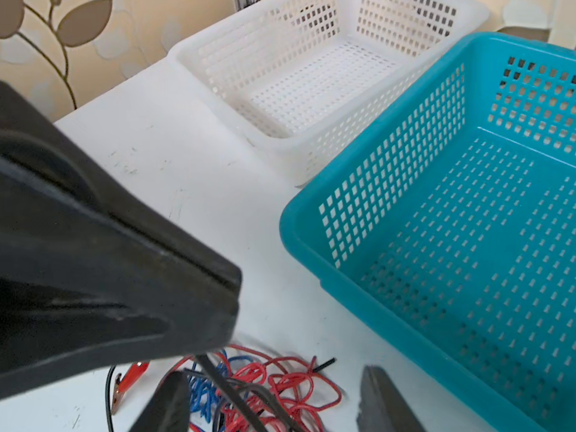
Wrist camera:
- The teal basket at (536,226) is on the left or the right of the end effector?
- Right
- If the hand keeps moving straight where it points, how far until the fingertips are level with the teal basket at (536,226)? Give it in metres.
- 0.274 metres
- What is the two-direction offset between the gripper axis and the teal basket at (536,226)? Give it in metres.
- 0.265 metres right and 0.143 metres down
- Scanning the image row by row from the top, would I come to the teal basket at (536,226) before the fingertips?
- Yes
